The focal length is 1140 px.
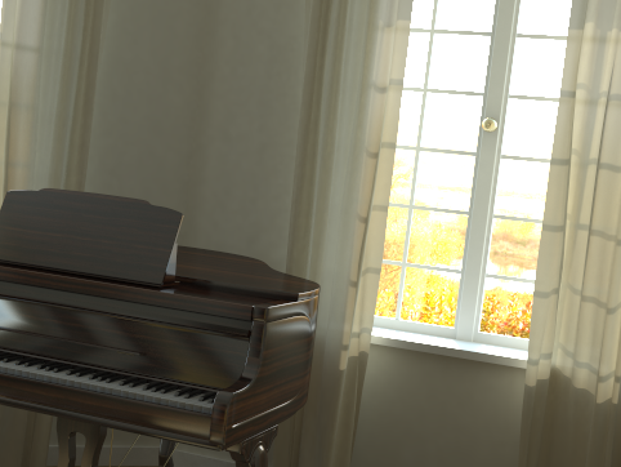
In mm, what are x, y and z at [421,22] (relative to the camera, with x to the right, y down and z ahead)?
(546, -1041, 5756)

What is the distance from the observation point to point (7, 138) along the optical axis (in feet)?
16.9

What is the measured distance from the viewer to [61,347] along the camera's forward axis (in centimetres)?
384

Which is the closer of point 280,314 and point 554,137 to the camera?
point 280,314

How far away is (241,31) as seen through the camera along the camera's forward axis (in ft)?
18.8

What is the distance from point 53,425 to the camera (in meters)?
5.63

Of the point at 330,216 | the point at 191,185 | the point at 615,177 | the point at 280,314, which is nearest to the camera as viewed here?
the point at 280,314

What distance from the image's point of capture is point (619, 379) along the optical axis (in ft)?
16.3

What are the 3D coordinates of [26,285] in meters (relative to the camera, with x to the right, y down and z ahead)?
(-1.00, 0.18, 3.95)

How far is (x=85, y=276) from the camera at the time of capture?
3.91 m

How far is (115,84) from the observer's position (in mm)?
5609

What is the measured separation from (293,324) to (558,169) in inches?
69.3

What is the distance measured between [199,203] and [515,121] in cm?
161

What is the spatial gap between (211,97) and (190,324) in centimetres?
232

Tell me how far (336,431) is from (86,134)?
5.98 feet

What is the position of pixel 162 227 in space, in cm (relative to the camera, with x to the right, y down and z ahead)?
(-50, -2, 387)

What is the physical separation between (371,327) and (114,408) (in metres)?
2.02

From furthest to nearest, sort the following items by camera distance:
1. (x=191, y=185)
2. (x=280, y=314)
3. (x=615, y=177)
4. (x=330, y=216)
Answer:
(x=191, y=185), (x=330, y=216), (x=615, y=177), (x=280, y=314)

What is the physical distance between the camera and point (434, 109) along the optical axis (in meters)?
5.74

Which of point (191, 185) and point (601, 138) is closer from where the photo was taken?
point (601, 138)

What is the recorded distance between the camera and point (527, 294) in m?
5.61

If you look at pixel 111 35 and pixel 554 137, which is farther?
pixel 111 35

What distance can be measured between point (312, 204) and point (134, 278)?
1.78m
